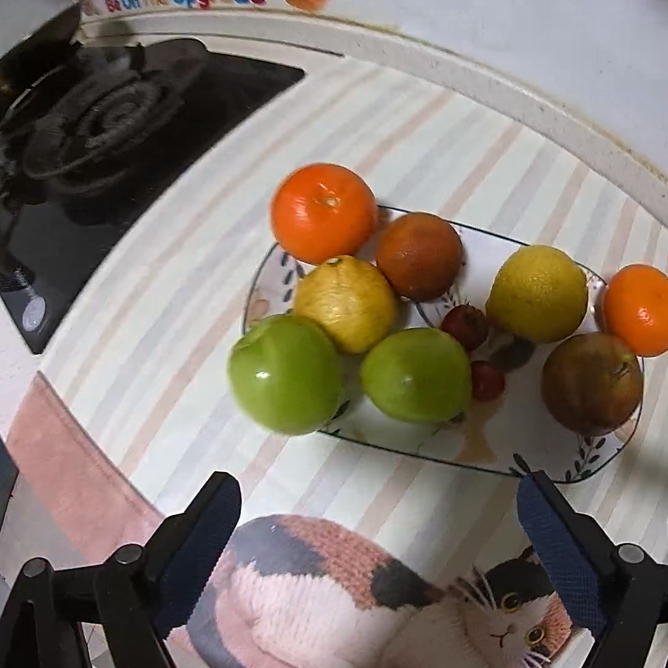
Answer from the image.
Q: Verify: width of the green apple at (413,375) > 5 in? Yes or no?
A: No
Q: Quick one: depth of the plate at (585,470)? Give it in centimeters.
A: 20.8 cm
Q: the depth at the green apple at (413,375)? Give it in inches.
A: 7.5 in
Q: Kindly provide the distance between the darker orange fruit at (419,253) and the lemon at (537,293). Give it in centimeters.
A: 7.1 cm
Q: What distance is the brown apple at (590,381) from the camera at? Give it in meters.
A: 0.187 m
